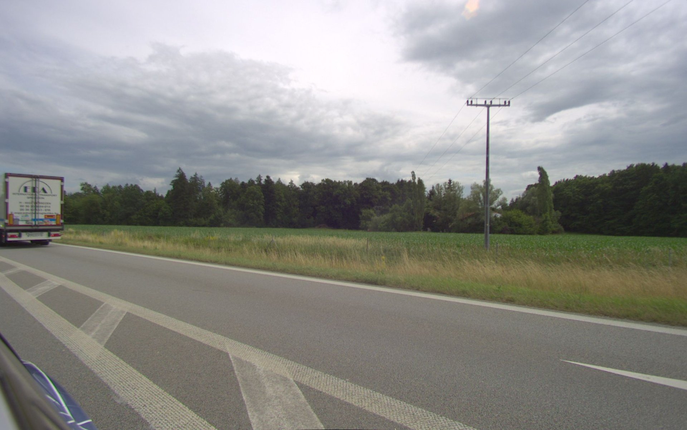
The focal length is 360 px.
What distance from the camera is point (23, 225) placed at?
59.6ft

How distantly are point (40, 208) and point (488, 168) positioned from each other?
28983 mm

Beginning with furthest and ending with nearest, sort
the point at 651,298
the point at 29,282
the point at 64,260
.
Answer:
the point at 64,260, the point at 29,282, the point at 651,298

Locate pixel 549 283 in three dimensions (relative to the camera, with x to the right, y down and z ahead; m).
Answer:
(4.95, 1.58, 8.37)

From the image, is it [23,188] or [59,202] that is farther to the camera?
[59,202]

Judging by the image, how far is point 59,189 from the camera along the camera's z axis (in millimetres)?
19395

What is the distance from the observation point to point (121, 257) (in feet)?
50.1

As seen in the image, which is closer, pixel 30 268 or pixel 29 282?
pixel 29 282

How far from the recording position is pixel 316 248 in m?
18.7

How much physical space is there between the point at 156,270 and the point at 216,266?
1.75m

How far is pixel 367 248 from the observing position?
2041cm

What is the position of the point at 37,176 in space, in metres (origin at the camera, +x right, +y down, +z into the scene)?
(-15.84, -1.89, 18.77)

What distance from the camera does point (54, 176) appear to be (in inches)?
758

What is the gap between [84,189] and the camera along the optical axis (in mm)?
20144

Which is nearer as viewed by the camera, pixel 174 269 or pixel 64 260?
pixel 174 269

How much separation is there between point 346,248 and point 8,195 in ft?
56.9

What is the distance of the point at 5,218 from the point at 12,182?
189cm

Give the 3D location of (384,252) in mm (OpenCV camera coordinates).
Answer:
(2634, 2103, 20198)

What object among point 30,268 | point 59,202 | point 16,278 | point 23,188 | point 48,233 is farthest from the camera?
point 48,233

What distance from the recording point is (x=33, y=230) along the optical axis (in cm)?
1860

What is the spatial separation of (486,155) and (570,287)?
21.6 meters

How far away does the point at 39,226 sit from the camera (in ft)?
60.6

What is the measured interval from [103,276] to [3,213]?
1470 centimetres
